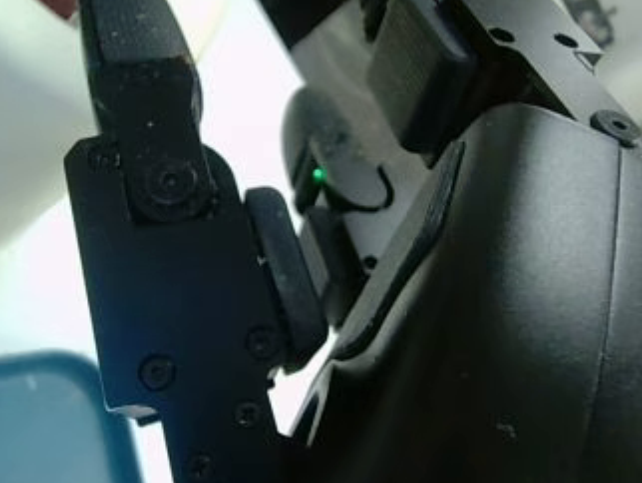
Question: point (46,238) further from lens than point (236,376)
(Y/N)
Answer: Y

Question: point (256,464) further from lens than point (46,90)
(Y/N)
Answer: N

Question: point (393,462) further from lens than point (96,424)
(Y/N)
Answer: N

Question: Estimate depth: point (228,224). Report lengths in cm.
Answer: Roughly 7.9cm

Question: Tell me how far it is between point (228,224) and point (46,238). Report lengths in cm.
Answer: Roughly 24.4cm

